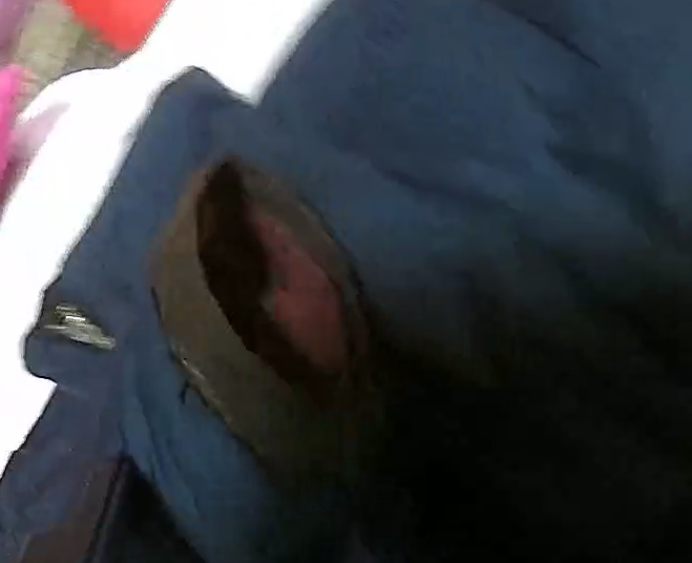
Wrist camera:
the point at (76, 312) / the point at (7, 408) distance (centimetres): 27.9
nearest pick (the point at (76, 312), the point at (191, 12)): point at (76, 312)
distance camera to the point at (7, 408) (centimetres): 47.0
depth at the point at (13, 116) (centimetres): 42.3
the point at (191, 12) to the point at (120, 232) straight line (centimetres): 27.9
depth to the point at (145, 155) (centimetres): 25.9
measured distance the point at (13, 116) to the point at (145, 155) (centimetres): 23.9
